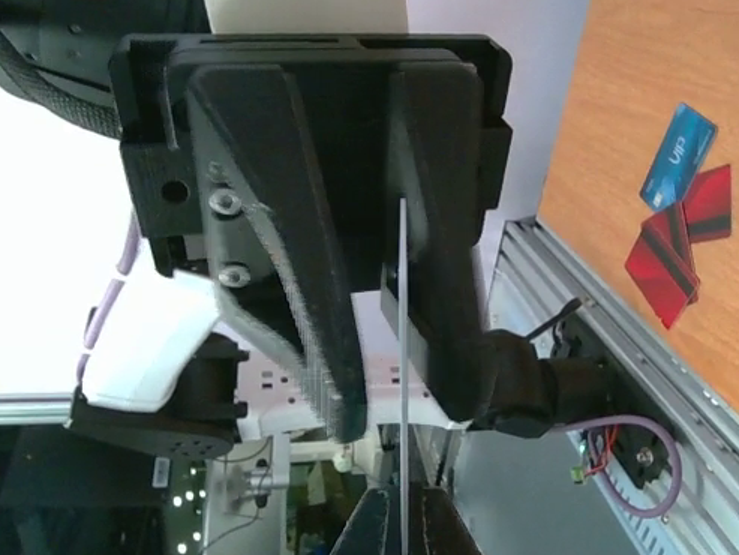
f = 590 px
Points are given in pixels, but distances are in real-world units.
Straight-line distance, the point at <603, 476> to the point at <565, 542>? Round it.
16 cm
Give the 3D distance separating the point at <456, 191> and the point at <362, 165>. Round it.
4 cm
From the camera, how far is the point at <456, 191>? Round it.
12 cm
